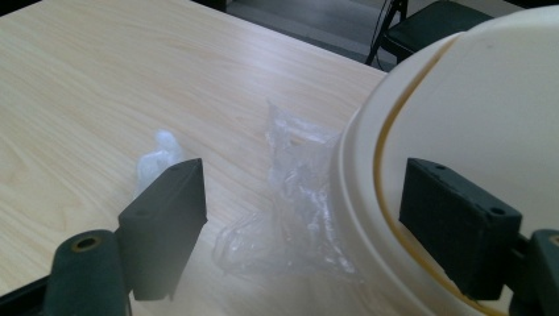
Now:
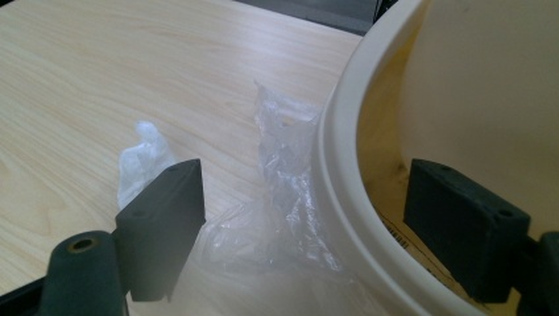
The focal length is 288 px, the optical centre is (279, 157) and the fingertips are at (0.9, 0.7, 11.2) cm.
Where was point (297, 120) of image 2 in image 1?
[306, 139]
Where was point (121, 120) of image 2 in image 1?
[137, 126]
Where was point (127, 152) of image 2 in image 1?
[145, 157]
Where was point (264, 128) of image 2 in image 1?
[273, 144]
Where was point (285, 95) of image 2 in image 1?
[294, 115]
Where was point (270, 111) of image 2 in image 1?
[280, 128]
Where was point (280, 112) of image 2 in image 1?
[288, 130]
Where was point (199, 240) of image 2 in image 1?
[216, 243]
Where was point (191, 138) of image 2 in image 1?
[203, 148]
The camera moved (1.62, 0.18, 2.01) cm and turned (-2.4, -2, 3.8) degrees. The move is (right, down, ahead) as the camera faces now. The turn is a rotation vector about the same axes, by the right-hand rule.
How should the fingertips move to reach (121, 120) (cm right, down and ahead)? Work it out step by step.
In image 1: (137, 126)
Lens distortion: small
Without the rotation = (137, 126) rotated by (2.4, 2, -3.8) degrees = (147, 123)
Disparity in x = 147 - 121 = 26 px
Pixels from centre = 147 - 279 = -132 px
Depth = (focal length · move right - pixels from centre · move ahead) / disparity = (288 · 1.62 - (-132) · 2.01) / 26 = (466.56 - (-265.32)) / 26 = 731.88 / 26 = 28.1 cm
Right of the camera = (x - centre x) · depth / focal length = (121 - 279) · 28.1 / 288 = -15.4 cm
Down from the camera = (y - centre y) · depth / focal length = (120 - 157) · 28.1 / 288 = -3.6 cm
From the fingertips = (right, down, depth) - fingertips = (-15.4, -3.6, 28.1) - (0.9, 0.7, 11.2) = (-16.3, -4.3, 16.9) cm
Is that point where the fingertips would close? no
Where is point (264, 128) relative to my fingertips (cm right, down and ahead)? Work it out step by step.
In image 1: (273, 144)
Lens distortion: small
Without the rotation = (273, 144) rotated by (2.4, 2, -3.8) degrees = (282, 132)
Disparity in x = 282 - 264 = 18 px
Pixels from centre = 282 - 279 = 3 px
Depth = (focal length · move right - pixels from centre · move ahead) / disparity = (288 · 1.62 - 3 · 2.01) / 18 = (466.56 - 6.03) / 18 = 460.53 / 18 = 25.6 cm
Right of the camera = (x - centre x) · depth / focal length = (264 - 279) · 25.6 / 288 = -1.3 cm
Down from the camera = (y - centre y) · depth / focal length = (128 - 157) · 25.6 / 288 = -2.6 cm
From the fingertips = (right, down, depth) - fingertips = (-1.3, -2.6, 25.6) - (0.9, 0.7, 11.2) = (-2.2, -3.3, 14.4) cm
Is that point where the fingertips would close? no
